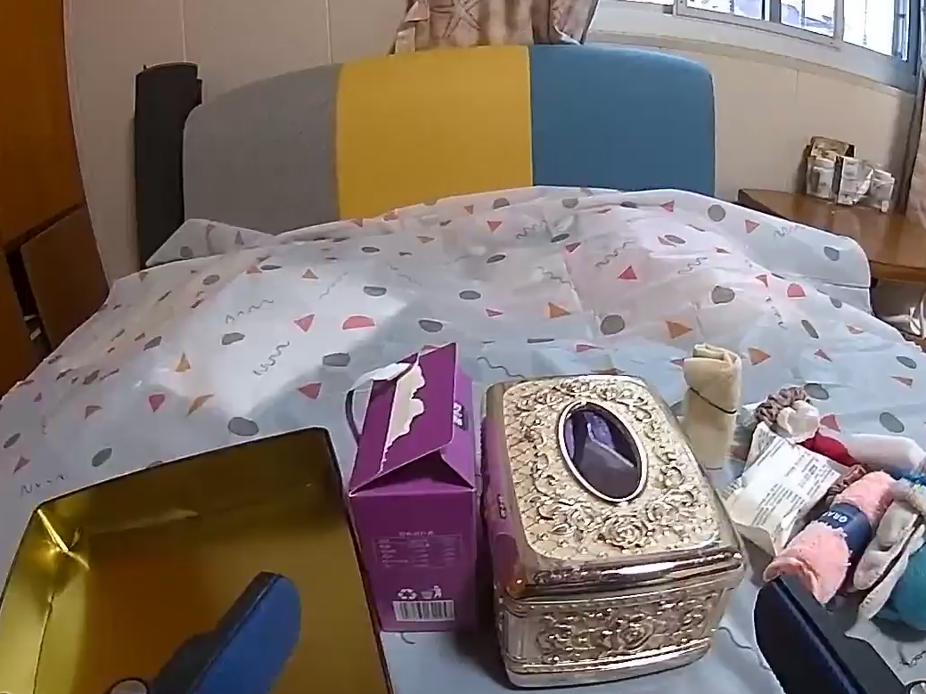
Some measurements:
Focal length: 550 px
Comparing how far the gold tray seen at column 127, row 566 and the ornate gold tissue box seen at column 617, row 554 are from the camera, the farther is the gold tray.
